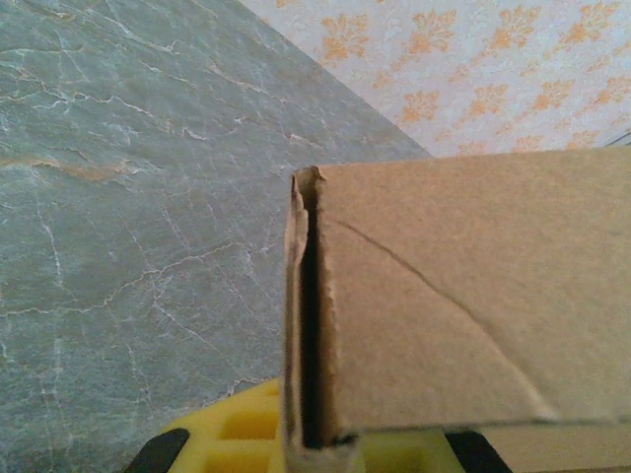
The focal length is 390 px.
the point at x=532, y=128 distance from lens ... 55.5 centimeters
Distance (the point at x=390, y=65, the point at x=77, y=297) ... 40.2 centimeters
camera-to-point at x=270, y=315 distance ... 17.3 centimeters
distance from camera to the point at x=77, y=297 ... 11.9 centimeters
